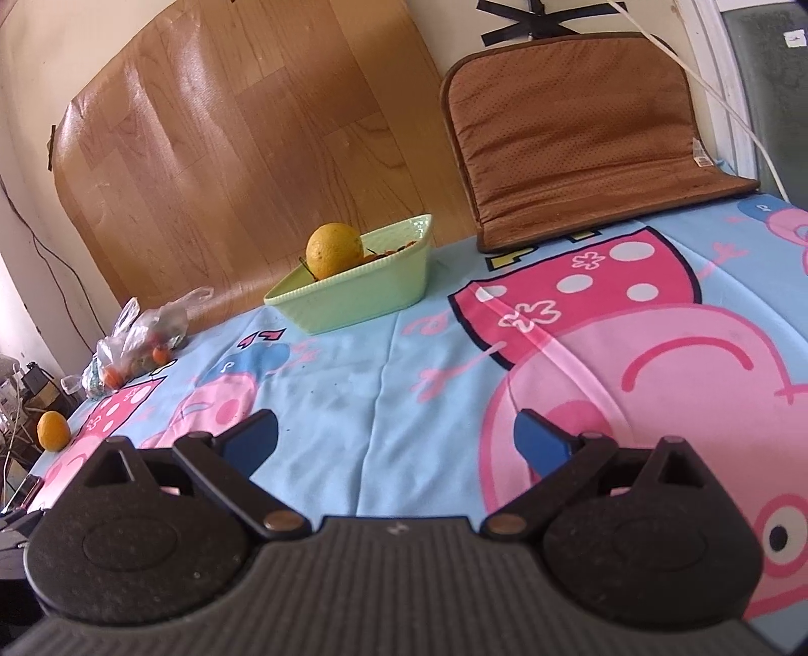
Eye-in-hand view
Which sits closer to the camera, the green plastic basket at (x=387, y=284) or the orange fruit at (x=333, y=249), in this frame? It looks like the green plastic basket is nearer.
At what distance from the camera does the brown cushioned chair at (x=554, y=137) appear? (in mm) The brown cushioned chair at (x=554, y=137) sits about 419 mm away.
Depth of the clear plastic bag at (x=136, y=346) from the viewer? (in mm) Approximately 514 mm.
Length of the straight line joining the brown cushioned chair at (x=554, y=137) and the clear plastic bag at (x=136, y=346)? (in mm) I'd say 698 mm.
